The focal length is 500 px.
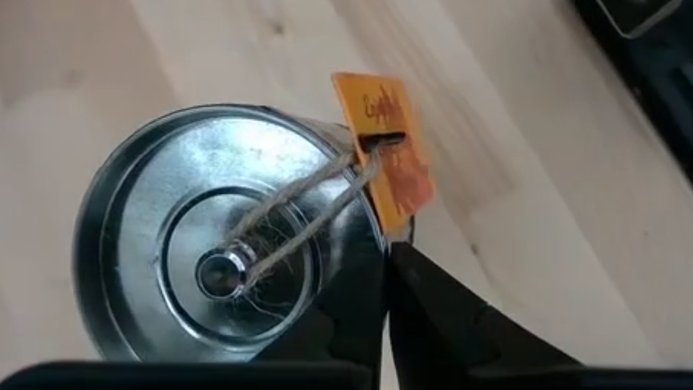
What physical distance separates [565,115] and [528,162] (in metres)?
0.028

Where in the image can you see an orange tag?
(384, 150)

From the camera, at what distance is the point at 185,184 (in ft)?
0.432

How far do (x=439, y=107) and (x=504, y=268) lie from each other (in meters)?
0.081

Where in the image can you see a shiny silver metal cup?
(217, 234)

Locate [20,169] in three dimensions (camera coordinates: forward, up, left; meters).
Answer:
(0.276, 0.015, 0.186)

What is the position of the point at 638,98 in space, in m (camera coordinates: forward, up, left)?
(0.226, 0.044, -0.133)

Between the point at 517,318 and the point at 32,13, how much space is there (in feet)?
1.025

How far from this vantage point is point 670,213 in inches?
8.72

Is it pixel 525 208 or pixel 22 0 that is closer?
pixel 525 208

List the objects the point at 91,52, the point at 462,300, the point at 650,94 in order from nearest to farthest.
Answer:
the point at 462,300, the point at 650,94, the point at 91,52

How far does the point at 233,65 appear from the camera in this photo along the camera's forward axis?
10.15 inches

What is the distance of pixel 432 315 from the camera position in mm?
72

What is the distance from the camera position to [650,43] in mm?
219

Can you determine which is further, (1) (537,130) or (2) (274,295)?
(1) (537,130)

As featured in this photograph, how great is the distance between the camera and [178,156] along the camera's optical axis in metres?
0.132

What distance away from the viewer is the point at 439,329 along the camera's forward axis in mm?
68

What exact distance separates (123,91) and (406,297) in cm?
23.9

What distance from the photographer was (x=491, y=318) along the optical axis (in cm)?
7.2
